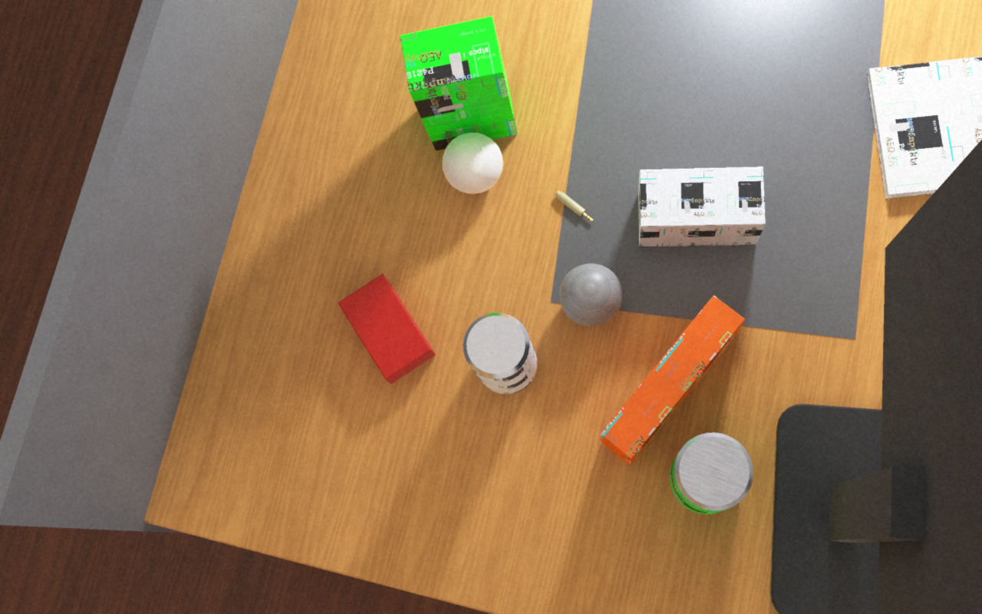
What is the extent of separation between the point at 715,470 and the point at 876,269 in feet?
1.01

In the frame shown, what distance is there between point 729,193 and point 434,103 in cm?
31.6

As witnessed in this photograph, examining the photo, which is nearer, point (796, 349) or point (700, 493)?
point (700, 493)

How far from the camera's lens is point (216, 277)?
4.267 feet

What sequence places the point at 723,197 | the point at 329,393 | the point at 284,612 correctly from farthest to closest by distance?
the point at 284,612, the point at 329,393, the point at 723,197

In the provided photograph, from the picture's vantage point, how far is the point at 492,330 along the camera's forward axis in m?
1.13

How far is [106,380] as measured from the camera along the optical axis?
109.3 cm

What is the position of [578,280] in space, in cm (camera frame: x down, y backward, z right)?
(-2.7, -119.0, 9.1)

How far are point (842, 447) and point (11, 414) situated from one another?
31.41 inches

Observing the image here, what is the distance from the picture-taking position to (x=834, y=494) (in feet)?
3.76

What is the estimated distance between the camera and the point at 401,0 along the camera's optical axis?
4.423 feet

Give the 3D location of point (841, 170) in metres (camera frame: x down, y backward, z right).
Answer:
(-0.149, -1.249, 0.382)

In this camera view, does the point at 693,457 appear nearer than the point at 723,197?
Yes

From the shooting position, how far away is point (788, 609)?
1152 millimetres

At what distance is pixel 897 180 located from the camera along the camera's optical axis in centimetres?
122.5

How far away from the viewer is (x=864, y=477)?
3.318 feet

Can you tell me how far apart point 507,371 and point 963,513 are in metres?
0.45
